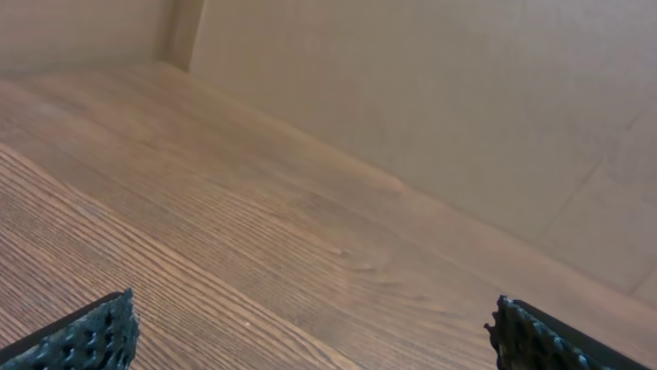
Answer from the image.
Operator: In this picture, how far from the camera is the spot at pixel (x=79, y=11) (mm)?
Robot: 537 mm
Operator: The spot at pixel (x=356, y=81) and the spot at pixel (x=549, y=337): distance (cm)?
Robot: 56.2 cm
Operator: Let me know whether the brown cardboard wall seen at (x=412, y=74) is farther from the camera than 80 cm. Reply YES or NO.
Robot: NO
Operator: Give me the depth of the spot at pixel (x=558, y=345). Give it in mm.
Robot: 75 mm
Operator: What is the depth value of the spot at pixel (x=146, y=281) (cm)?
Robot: 29.1 cm
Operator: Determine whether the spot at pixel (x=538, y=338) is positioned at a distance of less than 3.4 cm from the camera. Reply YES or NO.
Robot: NO
